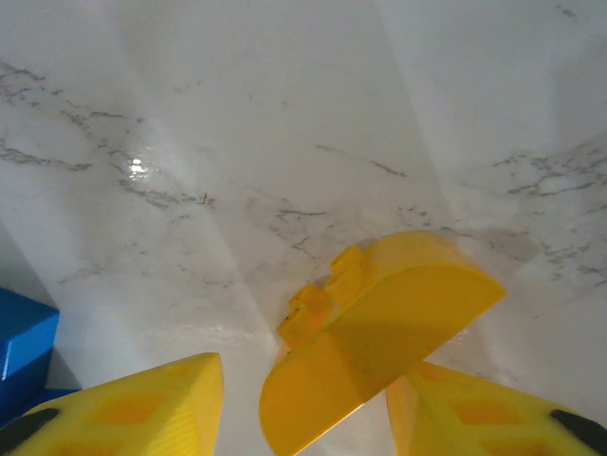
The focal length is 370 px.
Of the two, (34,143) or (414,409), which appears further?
(34,143)

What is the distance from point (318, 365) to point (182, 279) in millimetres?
53

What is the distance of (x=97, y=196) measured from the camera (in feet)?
0.369

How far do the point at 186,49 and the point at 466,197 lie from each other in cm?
8.5

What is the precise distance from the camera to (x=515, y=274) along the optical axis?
10.2cm

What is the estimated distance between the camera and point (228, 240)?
0.110 meters

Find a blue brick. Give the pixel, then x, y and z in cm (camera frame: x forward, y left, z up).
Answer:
[24,337], at (11.1, 8.4, -3.2)

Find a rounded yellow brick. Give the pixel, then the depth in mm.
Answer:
(379,313), 80 mm

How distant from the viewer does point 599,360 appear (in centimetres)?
10.4

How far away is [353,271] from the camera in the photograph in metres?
0.091

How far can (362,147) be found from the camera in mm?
100

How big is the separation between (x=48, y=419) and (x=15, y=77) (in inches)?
3.87

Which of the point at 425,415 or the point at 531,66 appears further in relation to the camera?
the point at 531,66

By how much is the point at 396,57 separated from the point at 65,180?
0.102 meters

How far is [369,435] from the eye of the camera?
0.118 meters

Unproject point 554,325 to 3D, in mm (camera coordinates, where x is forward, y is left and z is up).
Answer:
(104, -70, -26)

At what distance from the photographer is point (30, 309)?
0.390 feet

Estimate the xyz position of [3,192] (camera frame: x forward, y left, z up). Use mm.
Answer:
(116, 94, 12)
